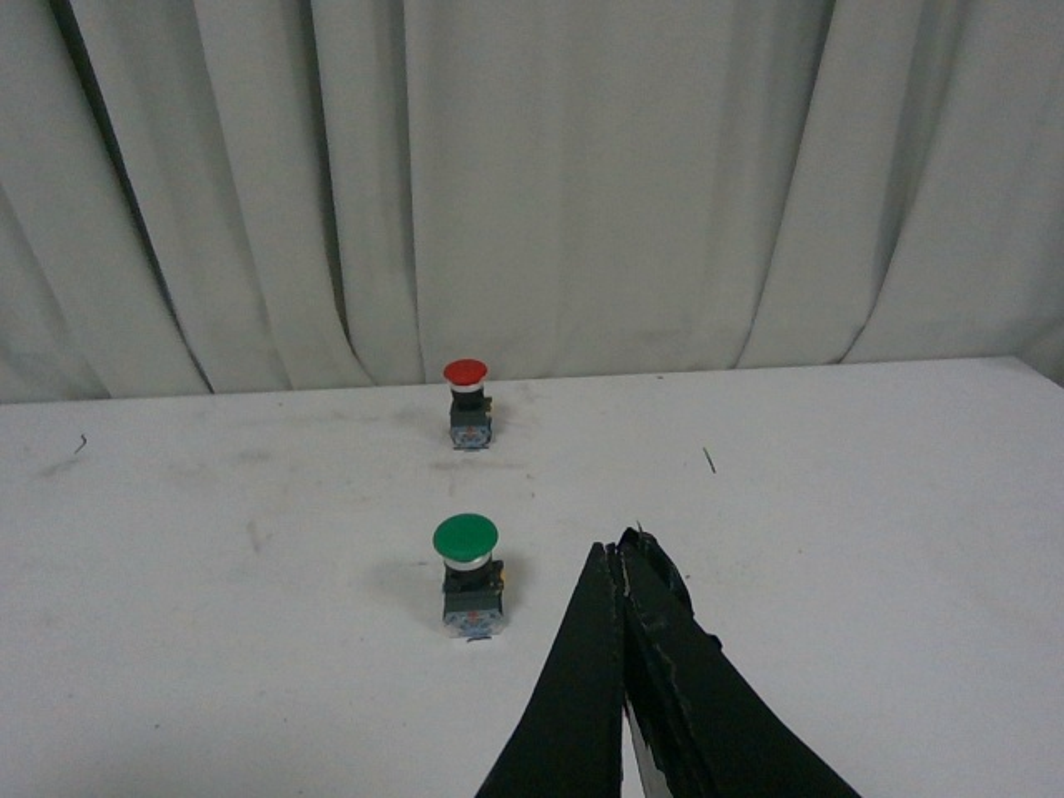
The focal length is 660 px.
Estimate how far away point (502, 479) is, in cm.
59.0
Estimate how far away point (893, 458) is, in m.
0.603
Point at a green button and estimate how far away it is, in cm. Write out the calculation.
Location: (467, 536)
Edges: (434, 537), (497, 537)
Size in the image = 497 − 434 = 63 px
Actual size ≈ 3.9 cm
Distance from the camera = focal length × actual size ÷ size in the image = 660 × 3.9 ÷ 63 = 40.9 cm
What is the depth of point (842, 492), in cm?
56.4
